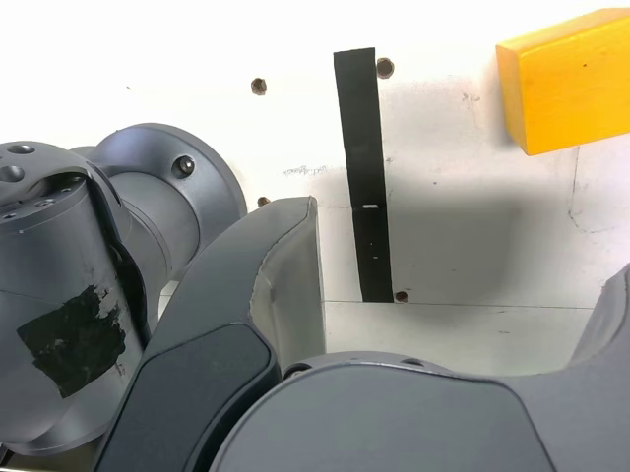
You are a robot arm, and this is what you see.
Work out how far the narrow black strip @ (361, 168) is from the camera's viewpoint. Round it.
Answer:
21 centimetres or so.
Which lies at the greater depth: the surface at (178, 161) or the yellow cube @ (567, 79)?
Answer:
That would be the surface at (178, 161).
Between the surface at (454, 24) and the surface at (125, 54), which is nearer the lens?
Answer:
The surface at (454, 24), it seems.
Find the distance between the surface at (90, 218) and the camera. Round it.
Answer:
It's about 14 centimetres away.
